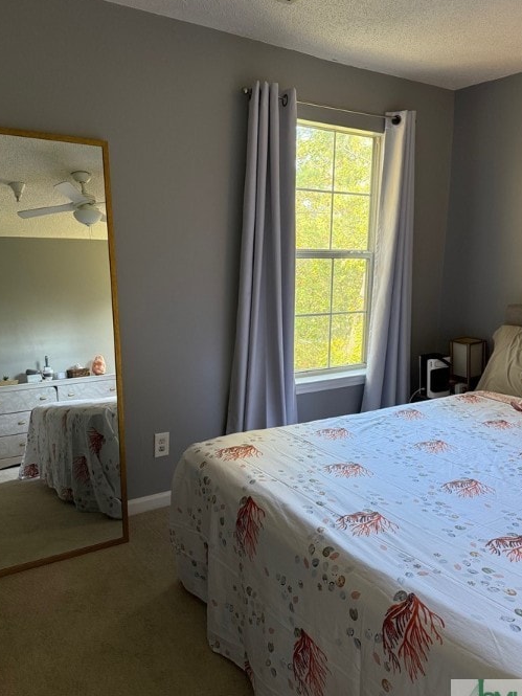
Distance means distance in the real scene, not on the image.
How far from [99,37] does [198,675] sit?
2506 millimetres

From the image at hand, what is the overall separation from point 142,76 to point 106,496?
195 cm

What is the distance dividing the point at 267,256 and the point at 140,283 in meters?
0.70

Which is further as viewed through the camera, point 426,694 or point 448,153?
point 448,153

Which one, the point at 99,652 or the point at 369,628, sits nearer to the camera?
the point at 369,628

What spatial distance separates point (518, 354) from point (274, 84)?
192 cm

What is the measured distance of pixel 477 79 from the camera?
325 centimetres

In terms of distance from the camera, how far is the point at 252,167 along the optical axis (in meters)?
2.72

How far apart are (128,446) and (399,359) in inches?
69.8

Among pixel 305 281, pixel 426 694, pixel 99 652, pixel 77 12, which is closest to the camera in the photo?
pixel 426 694

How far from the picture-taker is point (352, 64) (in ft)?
9.92

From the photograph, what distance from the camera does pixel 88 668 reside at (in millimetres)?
1809

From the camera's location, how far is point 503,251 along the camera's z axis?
330cm

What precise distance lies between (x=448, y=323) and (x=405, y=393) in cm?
61

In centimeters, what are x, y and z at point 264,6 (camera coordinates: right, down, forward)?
(1, -150, 232)

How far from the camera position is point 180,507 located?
82.2 inches

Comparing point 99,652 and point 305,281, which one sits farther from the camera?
point 305,281

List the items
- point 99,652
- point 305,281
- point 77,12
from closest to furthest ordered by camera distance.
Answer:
point 99,652, point 77,12, point 305,281

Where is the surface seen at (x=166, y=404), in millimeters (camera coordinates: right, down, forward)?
(-480, 287, 2789)

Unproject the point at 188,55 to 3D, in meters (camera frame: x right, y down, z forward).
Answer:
(-0.34, -1.40, 2.55)

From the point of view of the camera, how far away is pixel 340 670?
1340 mm

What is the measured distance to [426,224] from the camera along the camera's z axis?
3.57 m

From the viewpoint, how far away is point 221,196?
276 centimetres
